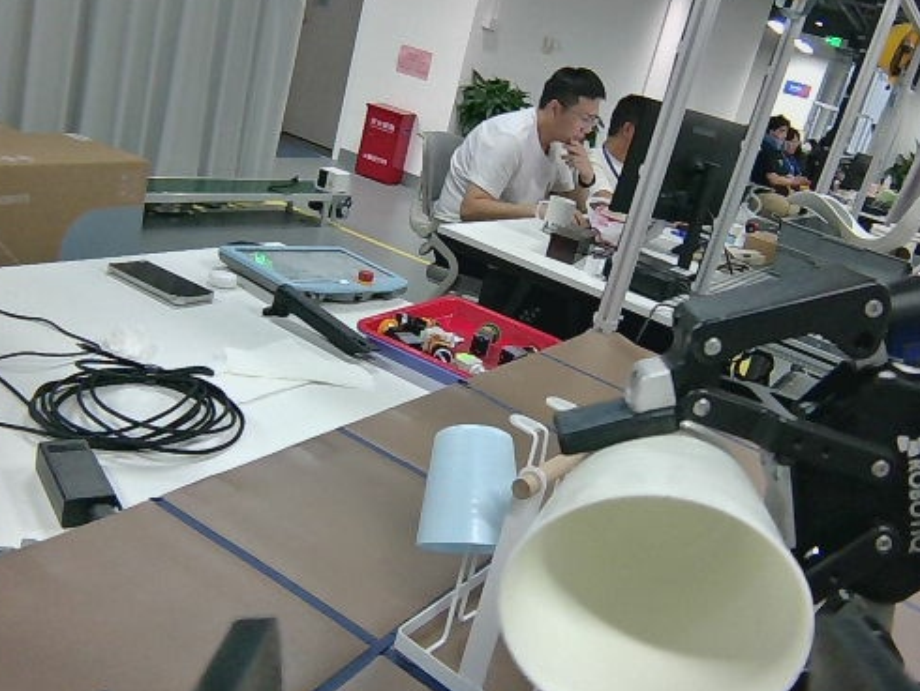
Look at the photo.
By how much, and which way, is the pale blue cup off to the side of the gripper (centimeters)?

2.6 centimetres left

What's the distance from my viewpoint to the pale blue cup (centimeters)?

About 60.5 centimetres

